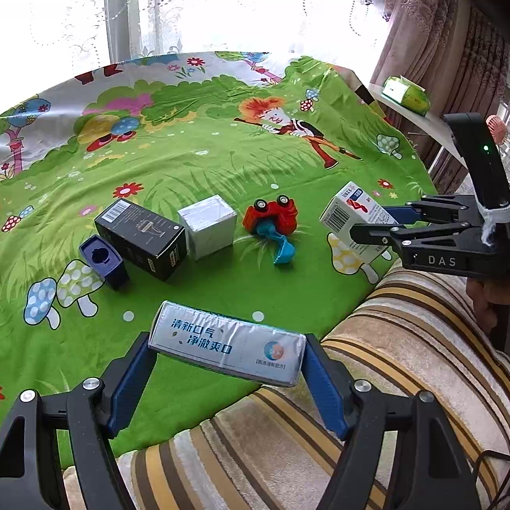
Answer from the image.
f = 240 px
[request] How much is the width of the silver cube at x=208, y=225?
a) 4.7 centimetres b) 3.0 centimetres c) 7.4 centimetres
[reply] a) 4.7 centimetres
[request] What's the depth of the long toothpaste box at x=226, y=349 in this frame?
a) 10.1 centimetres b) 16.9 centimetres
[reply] a) 10.1 centimetres
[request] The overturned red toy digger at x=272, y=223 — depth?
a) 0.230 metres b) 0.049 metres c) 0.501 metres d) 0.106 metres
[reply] a) 0.230 metres
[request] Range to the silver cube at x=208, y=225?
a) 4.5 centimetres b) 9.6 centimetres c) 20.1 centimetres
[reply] c) 20.1 centimetres
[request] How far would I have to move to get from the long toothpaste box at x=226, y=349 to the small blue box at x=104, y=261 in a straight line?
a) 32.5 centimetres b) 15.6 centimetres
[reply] b) 15.6 centimetres
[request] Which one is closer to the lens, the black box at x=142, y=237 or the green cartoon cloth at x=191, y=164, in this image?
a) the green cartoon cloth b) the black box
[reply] b) the black box
